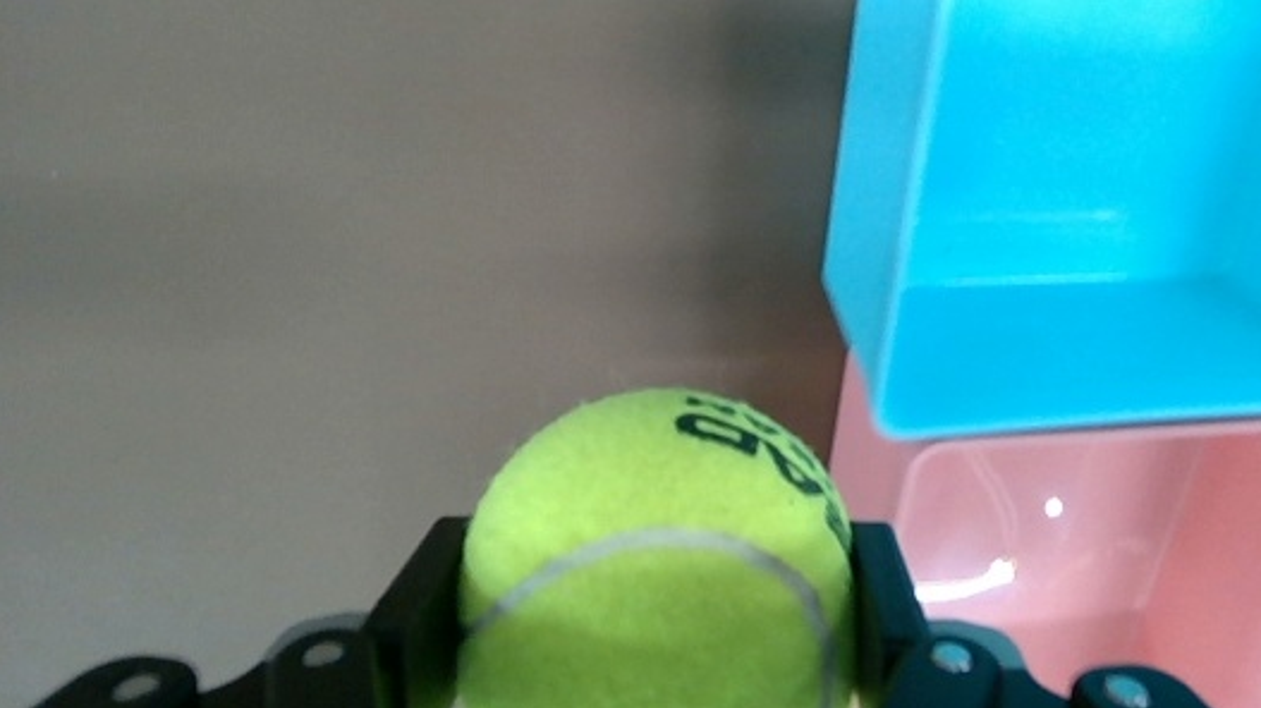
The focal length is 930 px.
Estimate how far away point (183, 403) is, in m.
0.380
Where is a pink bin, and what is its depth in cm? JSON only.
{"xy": [1185, 548], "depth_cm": 54.1}
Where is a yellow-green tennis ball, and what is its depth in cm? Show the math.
Location: (659, 584)
Edges: (463, 594), (850, 594)
Apparent size = 850 - 463 = 387 px
Physical size ≈ 5.7 cm
Depth = focal length × physical size / apparent size = 930 × 5.7 / 387 = 13.7 cm
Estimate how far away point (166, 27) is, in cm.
32.1
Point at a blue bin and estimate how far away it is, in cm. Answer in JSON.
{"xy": [1164, 163], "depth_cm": 43.3}
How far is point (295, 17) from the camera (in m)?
0.329
